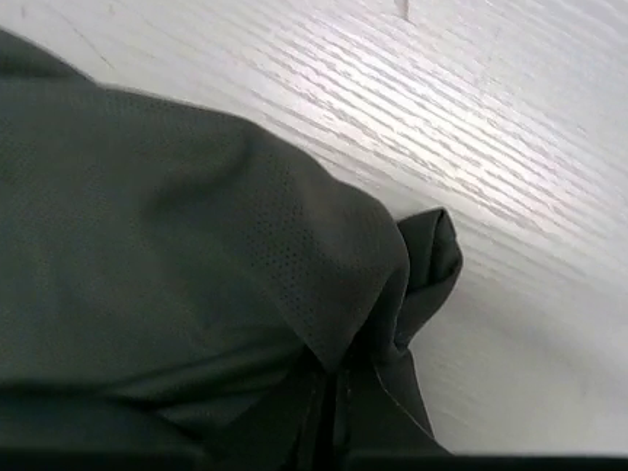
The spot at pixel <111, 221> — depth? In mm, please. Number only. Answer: 162
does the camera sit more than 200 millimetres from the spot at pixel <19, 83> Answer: No.
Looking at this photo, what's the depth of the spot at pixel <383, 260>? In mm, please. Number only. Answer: 138
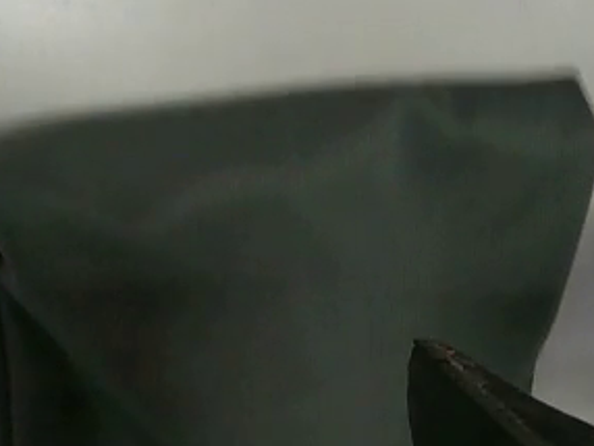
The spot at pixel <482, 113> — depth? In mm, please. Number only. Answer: 292
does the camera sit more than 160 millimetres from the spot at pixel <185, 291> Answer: Yes.
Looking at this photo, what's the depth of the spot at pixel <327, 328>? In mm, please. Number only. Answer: 278
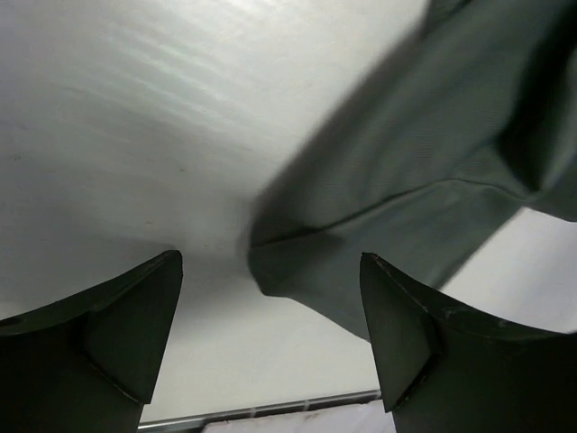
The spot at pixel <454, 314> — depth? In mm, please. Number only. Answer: 81
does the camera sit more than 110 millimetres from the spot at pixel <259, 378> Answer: Yes.
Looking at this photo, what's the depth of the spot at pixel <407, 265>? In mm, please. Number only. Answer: 222
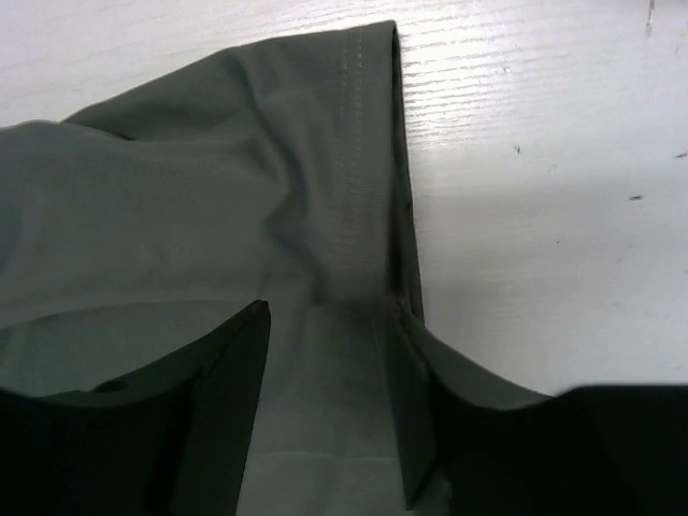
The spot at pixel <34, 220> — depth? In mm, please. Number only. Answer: 229
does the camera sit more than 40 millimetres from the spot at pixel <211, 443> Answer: Yes.
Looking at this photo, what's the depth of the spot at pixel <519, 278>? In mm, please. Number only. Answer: 189
